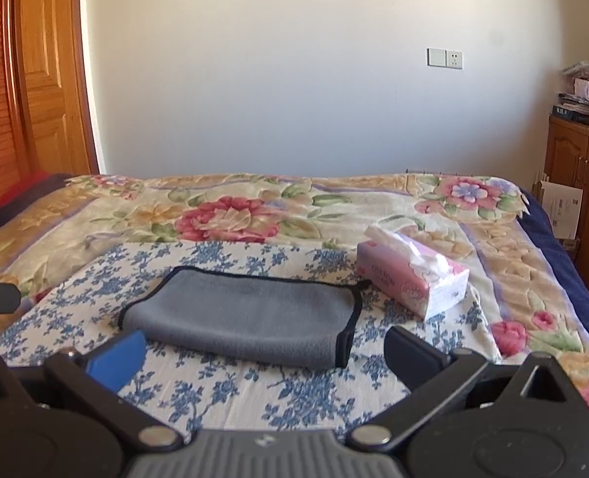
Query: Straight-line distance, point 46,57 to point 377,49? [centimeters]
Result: The distance is about 169.1 centimeters.
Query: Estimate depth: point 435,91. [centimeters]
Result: About 152.5 centimeters.
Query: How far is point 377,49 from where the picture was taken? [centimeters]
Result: About 149.9 centimeters.
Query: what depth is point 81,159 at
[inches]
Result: It's 71.2 inches away.
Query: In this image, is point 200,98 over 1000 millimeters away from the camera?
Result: Yes.
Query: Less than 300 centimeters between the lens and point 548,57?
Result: Yes.
